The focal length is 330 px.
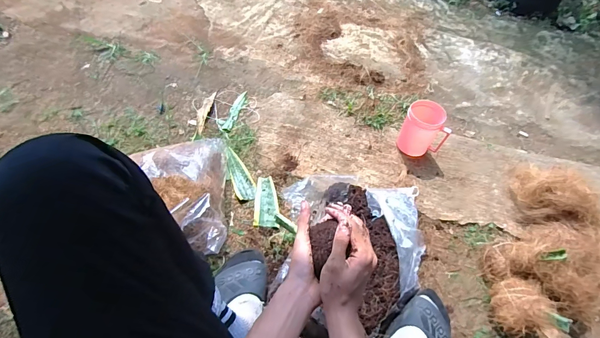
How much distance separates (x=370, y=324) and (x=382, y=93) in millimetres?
744

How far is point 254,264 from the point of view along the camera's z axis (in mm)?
712

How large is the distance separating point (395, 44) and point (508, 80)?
0.445 m

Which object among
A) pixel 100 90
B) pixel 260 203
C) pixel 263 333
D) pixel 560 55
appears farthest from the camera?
pixel 560 55

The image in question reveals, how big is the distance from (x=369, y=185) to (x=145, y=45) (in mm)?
944

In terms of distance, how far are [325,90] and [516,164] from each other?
61.9cm

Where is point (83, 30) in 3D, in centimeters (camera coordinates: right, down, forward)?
(-77.6, -49.5, 117.1)

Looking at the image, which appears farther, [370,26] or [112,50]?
[370,26]

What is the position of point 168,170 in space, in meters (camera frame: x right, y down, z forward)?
(-0.291, 0.004, 0.722)

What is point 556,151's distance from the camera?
40.95 inches

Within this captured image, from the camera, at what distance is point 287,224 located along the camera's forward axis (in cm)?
53.4

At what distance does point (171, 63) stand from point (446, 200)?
974mm

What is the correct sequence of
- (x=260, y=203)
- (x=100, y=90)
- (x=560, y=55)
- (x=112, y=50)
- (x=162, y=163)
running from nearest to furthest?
(x=162, y=163) → (x=260, y=203) → (x=100, y=90) → (x=112, y=50) → (x=560, y=55)

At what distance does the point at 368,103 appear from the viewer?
3.443 feet

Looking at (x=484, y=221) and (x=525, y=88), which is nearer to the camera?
(x=484, y=221)

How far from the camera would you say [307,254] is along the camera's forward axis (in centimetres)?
47.6

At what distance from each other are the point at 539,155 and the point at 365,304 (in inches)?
30.57

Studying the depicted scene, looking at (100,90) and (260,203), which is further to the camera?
(100,90)

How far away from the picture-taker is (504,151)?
1.003 m

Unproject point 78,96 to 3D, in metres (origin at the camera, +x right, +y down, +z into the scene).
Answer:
(-0.681, -0.223, 1.006)

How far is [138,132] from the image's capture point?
3.086 ft

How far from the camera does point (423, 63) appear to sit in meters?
1.254

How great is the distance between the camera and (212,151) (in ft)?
2.630
